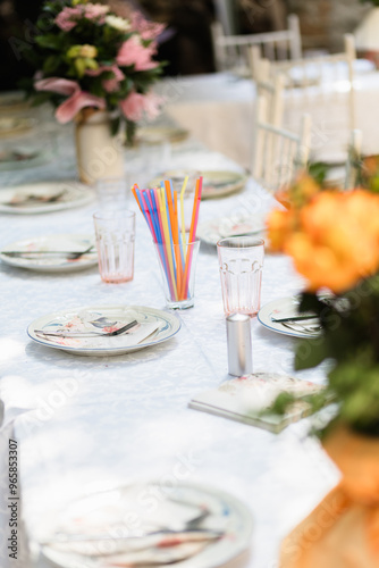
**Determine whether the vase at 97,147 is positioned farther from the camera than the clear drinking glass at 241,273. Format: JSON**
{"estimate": true}

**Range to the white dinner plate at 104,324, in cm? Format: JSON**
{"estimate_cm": 199.2}

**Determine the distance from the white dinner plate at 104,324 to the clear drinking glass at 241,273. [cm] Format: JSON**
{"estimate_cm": 24.2}

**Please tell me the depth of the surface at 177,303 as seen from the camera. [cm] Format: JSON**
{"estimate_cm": 208.5}

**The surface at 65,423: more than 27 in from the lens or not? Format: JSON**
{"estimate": true}

